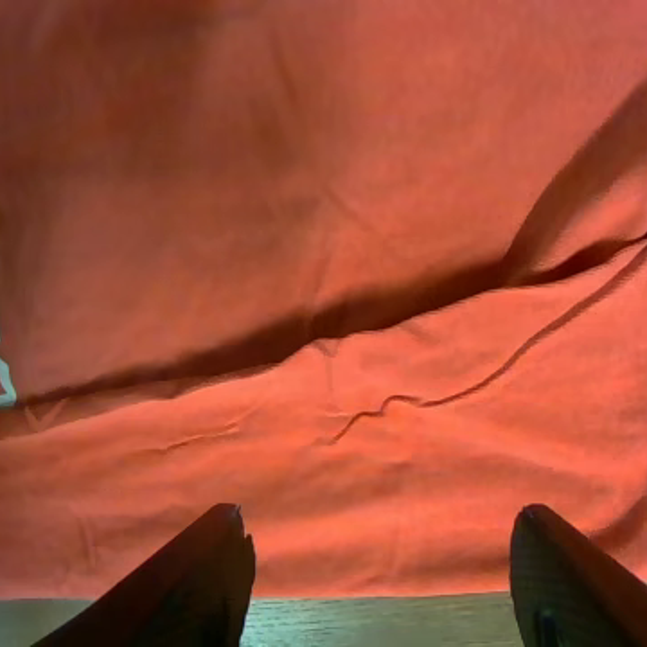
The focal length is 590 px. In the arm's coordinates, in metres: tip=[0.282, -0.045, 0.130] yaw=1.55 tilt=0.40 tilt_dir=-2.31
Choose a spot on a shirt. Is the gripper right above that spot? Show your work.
Shirt: at (349, 270)
Where the gripper would land: (486, 361)
Error right in the image ≈ -0.058 m
Error up in the image ≈ 0.032 m
Image right, in the arm's axes = (cos(yaw), sin(yaw)) = (cos(1.55), sin(1.55)) = (0.021, 1.000)
Image up, in the arm's axes = (-sin(yaw), cos(yaw)) = (-1.000, 0.021)
Move = error right × image right + error up × image up = -0.058 × (0.021, 1.000) + 0.032 × (-1.000, 0.021) = (-0.033, -0.057) m
Target = tip + move = (0.282, -0.045) + (-0.033, -0.057) = (0.249, -0.102) m
Length of the move = √((-0.033)² + (-0.057)²) = 0.066 m
Lined up (within 0.02 m)? 0.066 ≥ 0.02, so no
